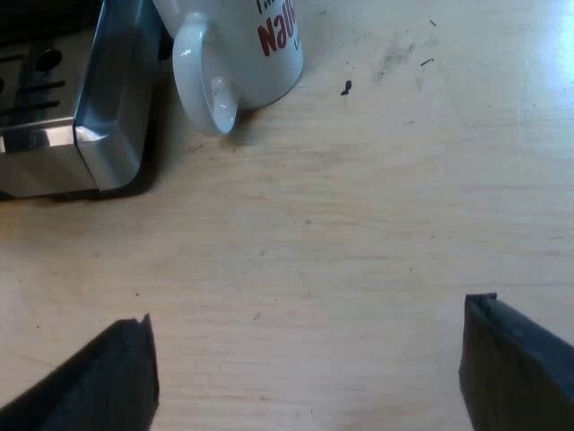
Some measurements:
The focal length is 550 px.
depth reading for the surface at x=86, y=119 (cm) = 32
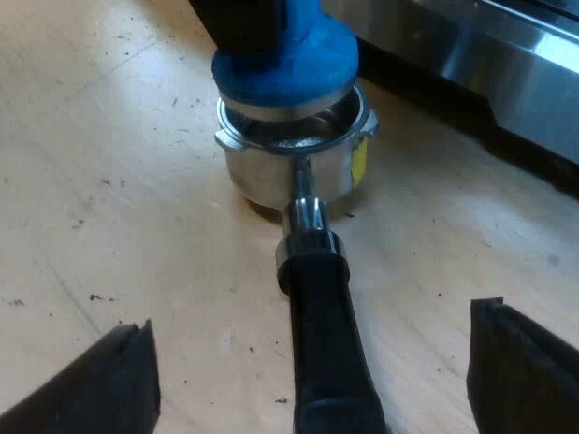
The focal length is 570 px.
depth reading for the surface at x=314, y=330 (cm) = 18
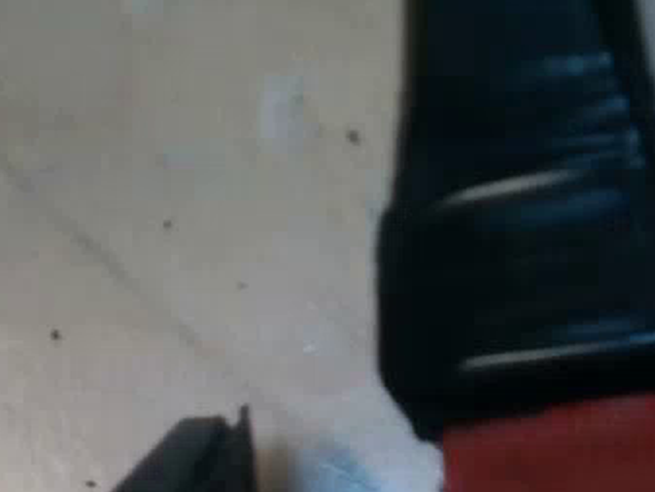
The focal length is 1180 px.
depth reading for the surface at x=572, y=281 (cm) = 10
